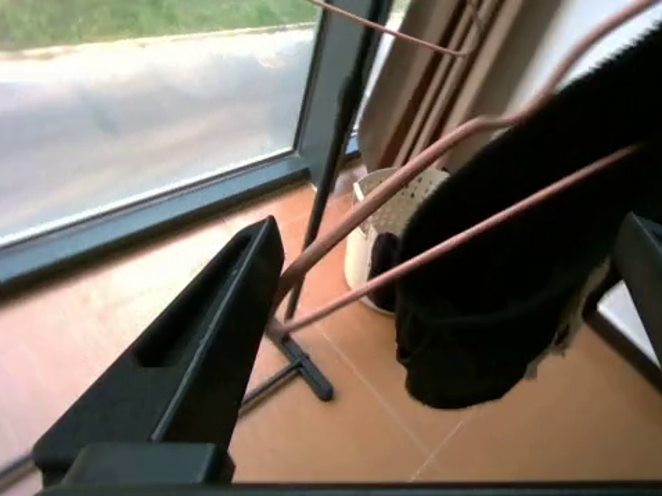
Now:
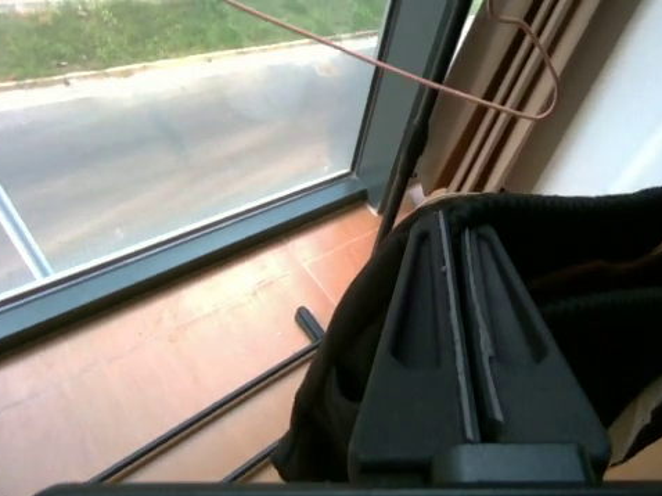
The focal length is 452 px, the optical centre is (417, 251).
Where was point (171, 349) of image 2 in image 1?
[100, 329]
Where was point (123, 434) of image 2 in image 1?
[47, 417]
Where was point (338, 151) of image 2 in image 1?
[281, 132]
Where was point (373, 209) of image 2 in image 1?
[315, 188]
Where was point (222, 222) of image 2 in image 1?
[156, 198]
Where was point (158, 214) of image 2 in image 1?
[84, 188]
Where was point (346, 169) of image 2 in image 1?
[289, 147]
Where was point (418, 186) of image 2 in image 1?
[362, 166]
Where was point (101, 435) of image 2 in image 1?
[21, 420]
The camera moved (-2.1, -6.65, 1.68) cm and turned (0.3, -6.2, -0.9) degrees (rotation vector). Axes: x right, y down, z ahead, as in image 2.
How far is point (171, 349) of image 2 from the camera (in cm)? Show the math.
Same point in image 1: (100, 329)
Lens distortion: small
Without the rotation = (100, 329) rotated by (-0.3, 6.2, 0.9) degrees = (167, 322)
Parallax in y = 322 - 349 = -27 px
Pixels from centre = 322 - 251 = 71 px
Depth = (focal length * move down - pixels from centre * move ahead) / parallax = (452 * (-6.65) - 71 * 1.68) / (-27) = (-3005.8 - 119.28) / (-27) = -3125.08 / (-27) = 115.7 cm
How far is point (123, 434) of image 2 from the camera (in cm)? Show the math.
Same point in image 1: (47, 417)
Lens distortion: small
Without the rotation = (47, 417) rotated by (-0.3, 6.2, 0.9) degrees = (119, 402)
Parallax in y = 402 - 434 = -32 px
Pixels from centre = 402 - 251 = 151 px
Depth = (focal length * move down - pixels from centre * move ahead) / parallax = (452 * (-6.65) - 151 * 1.68) / (-32) = (-3005.8 - 253.68) / (-32) = -3259.48 / (-32) = 101.9 cm
